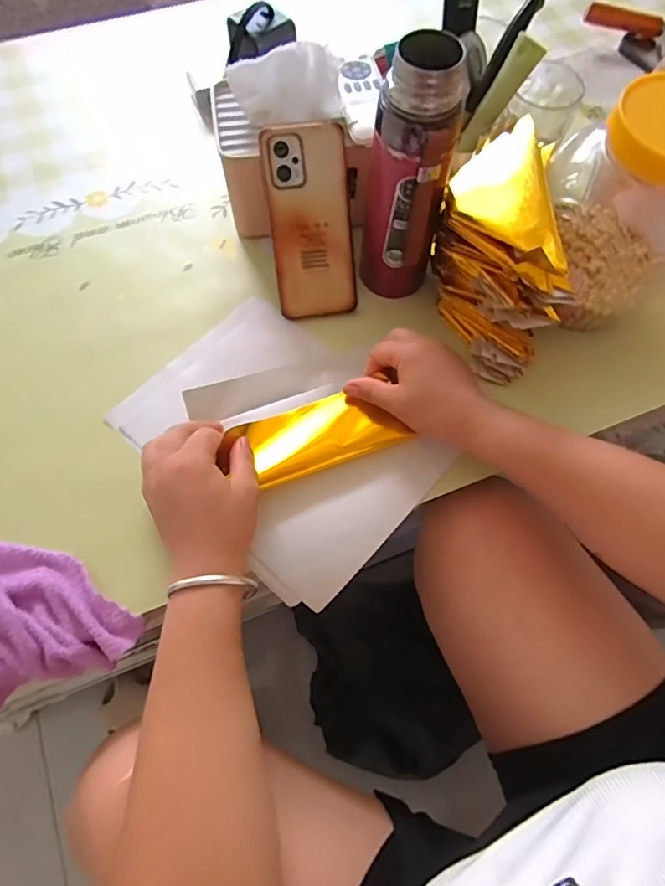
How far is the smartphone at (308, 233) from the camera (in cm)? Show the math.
Edges: (300, 125), (319, 316)
True size across the view ≈ 18.1 cm
Apparent size = √((319 − 300)² + (316 − 125)²) = 192 px
Focal length ≈ 530 px
Distance = focal length × true size ÷ apparent size = 530 × 18.1 ÷ 192 = 50.0 cm
